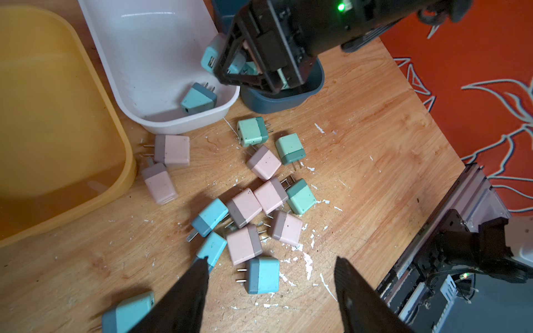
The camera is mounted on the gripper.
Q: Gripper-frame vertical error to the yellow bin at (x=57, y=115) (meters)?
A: Shift 0.025 meters up.
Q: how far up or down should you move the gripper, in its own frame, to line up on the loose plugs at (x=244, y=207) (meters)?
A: Move the gripper 0.095 meters down.
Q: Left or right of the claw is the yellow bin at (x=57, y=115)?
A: Hmm, left.
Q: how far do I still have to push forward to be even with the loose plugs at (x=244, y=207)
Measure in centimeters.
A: Close to 15.6 centimeters.
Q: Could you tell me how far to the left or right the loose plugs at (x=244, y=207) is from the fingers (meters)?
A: Estimate: 0.037 meters to the left.
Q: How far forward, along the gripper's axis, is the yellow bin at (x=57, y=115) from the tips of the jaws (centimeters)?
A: Looks like 19.0 centimeters.
